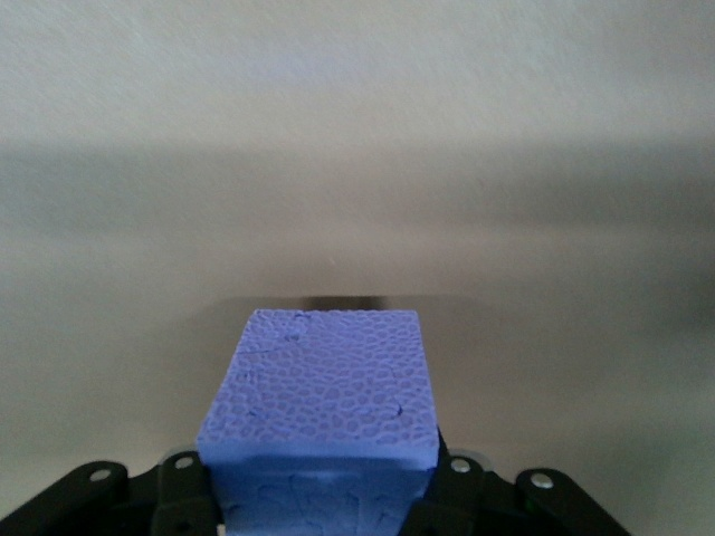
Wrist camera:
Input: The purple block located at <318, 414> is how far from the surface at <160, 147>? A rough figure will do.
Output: Approx. 0.11 m.
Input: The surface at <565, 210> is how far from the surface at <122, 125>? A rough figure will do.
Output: Approx. 0.17 m.
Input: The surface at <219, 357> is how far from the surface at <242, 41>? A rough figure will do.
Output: Approx. 0.12 m.
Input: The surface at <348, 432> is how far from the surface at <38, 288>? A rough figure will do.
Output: Approx. 0.15 m.
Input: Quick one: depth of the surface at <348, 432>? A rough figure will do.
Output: Approx. 0.10 m.
